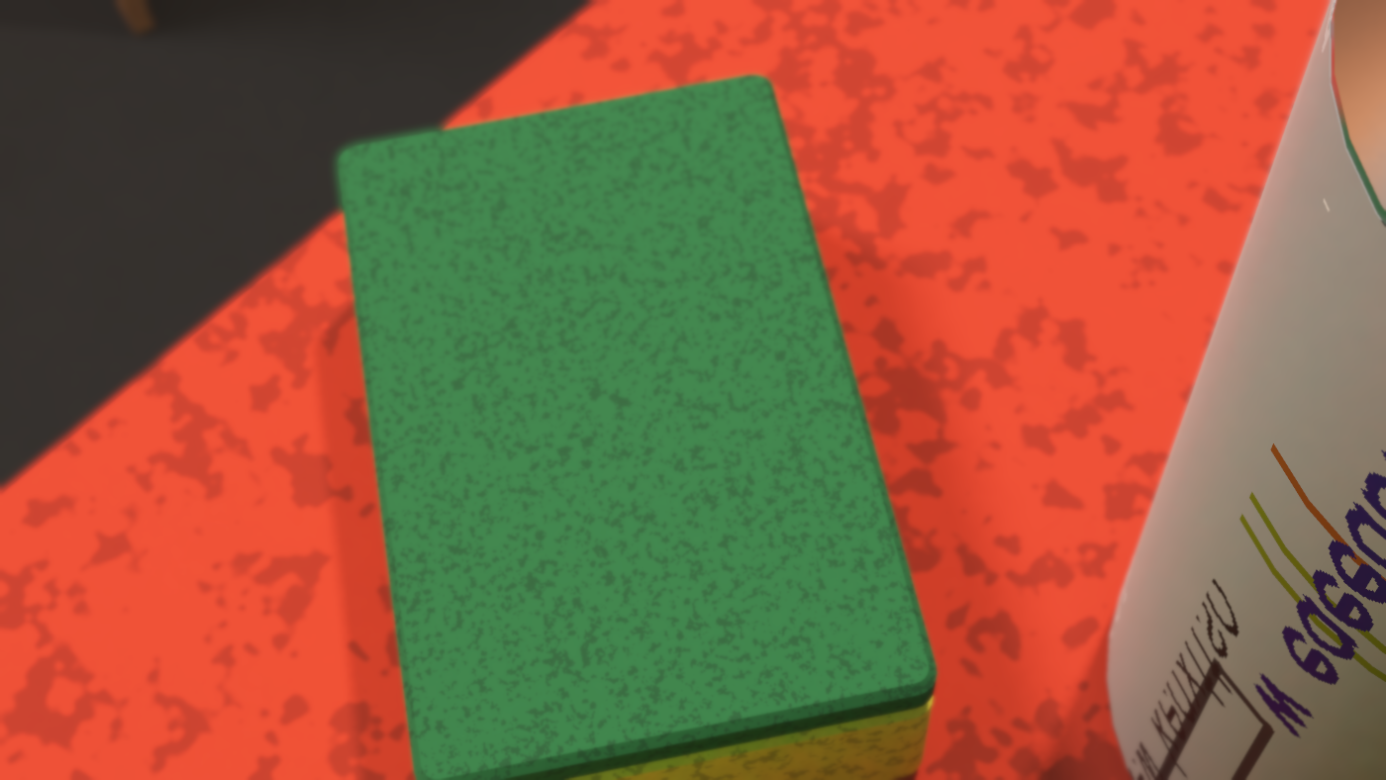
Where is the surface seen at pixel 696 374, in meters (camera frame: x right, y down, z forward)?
(0.000, -0.002, 0.231)

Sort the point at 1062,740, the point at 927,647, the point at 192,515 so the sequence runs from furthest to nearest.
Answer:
the point at 192,515 > the point at 1062,740 > the point at 927,647

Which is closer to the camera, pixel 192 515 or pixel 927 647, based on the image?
pixel 927 647

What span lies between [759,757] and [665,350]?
1.96 inches

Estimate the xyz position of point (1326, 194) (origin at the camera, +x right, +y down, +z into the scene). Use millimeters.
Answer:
(46, -14, 140)

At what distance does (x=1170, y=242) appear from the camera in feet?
0.896

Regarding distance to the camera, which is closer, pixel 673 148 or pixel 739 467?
pixel 739 467

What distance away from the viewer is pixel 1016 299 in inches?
10.60

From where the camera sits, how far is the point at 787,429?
227 mm

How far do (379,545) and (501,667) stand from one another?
4.7 cm

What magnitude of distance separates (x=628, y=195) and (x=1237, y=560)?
0.098 metres

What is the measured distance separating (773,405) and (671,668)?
0.035 metres

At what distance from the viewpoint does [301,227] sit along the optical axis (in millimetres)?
1274

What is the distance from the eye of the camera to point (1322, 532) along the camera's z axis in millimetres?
158

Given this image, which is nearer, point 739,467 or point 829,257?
point 739,467

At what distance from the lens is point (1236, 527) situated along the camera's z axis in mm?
174

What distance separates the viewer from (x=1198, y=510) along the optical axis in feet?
0.603

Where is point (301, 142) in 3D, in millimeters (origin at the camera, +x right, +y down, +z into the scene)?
(-265, -168, 1310)

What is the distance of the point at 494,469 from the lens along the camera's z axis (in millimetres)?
226

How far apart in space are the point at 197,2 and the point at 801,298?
1.228 meters

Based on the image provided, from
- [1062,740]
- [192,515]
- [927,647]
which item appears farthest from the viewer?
[192,515]

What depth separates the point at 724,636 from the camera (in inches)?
8.41
